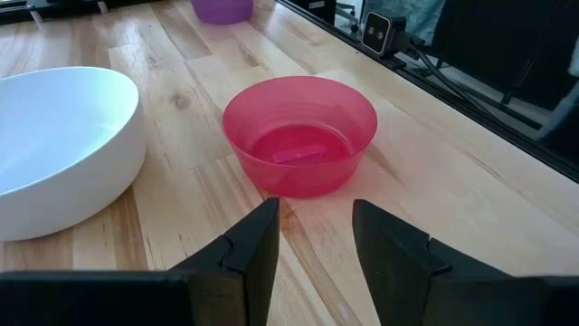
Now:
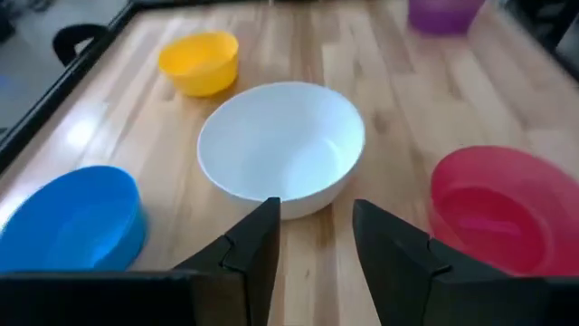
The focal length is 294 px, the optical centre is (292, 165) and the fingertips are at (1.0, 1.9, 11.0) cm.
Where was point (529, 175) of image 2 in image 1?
[313, 96]
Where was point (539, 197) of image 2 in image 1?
[329, 113]
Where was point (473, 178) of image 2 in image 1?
[273, 117]
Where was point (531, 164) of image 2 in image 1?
[312, 84]
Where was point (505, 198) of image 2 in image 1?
[305, 127]
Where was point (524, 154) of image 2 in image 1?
[303, 77]
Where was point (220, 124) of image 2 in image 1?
out of view
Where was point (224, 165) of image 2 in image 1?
out of view
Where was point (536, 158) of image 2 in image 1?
[315, 78]
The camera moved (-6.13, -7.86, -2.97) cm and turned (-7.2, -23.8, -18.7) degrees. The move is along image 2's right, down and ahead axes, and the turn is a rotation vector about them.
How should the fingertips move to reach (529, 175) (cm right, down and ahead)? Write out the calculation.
In image 1: (313, 96)
Lens distortion: small
Corrected for the turn = (313, 96) rotated by (7.2, 23.8, 18.7) degrees = (483, 77)
Parallax in y = 77 - 175 = -98 px
Pixels from centre = 77 - 165 = -88 px
Depth = (focal length * move down - pixels from centre * move ahead) / parallax = (294 * (-7.86) - (-88) * (-2.97)) / (-98) = (-2310.84 - 261.36) / (-98) = -2572.2 / (-98) = 26.2 cm
Right of the camera ≈ 21.5 cm
Down from the camera ≈ 0.9 cm
Offset = (right, down, depth) - fingertips = (21.5, 0.9, 26.2) - (1.0, 1.9, 11.0) = (20.5, -1.0, 15.2) cm
If I closed now, would that point be between the fingertips? no
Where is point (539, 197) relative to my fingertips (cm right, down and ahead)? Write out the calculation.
In image 1: (329, 113)
Lens distortion: small
Corrected for the turn = (329, 113) rotated by (7.2, 23.8, 18.7) degrees = (496, 102)
Parallax in y = 102 - 197 = -95 px
Pixels from centre = 102 - 165 = -63 px
Depth = (focal length * move down - pixels from centre * move ahead) / parallax = (294 * (-7.86) - (-63) * (-2.97)) / (-95) = (-2310.84 - 187.11) / (-95) = -2497.95 / (-95) = 26.3 cm
Right of the camera ≈ 22.5 cm
Down from the camera ≈ 2.9 cm
Offset = (right, down, depth) - fingertips = (22.5, 2.9, 26.3) - (1.0, 1.9, 11.0) = (21.5, 1.0, 15.3) cm
If I closed now, would that point be between the fingertips? no
